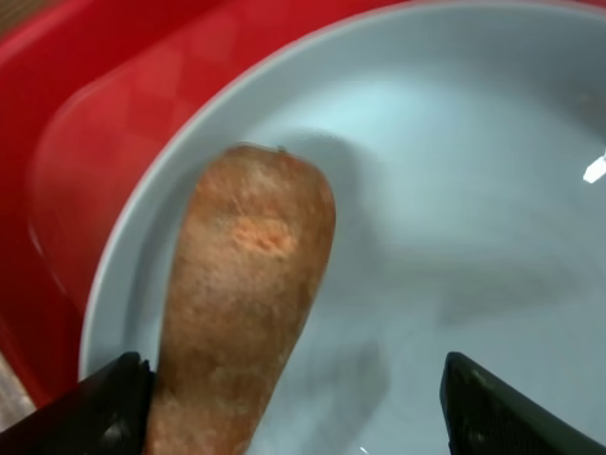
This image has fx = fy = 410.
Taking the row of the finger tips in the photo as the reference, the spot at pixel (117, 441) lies below it.
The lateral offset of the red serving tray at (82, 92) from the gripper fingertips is 58mm left.
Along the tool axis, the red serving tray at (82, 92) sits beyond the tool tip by 45mm.
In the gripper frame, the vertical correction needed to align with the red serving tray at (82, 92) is 57mm up.
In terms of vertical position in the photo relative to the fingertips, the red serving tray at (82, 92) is further up.
